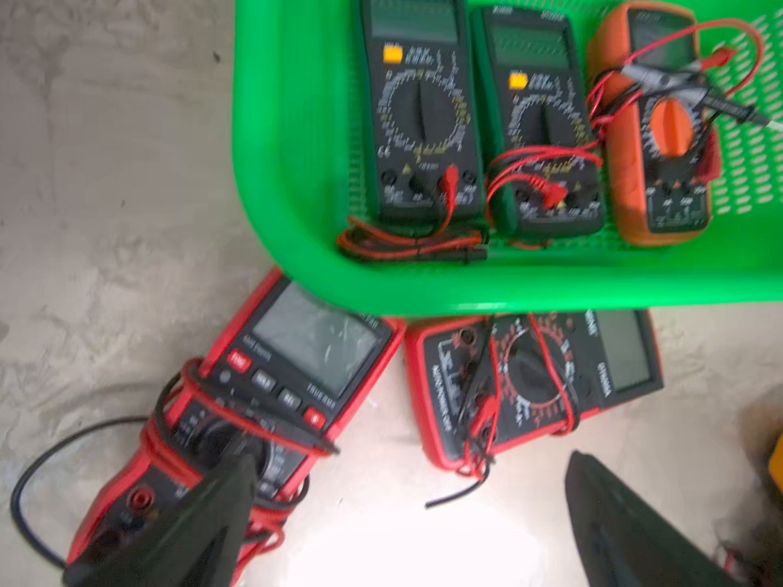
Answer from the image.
Would you say the orange-cased multimeter @ column 657, row 152 is less than 200 mm from the gripper's fingertips? (Y/N)
Answer:
N.
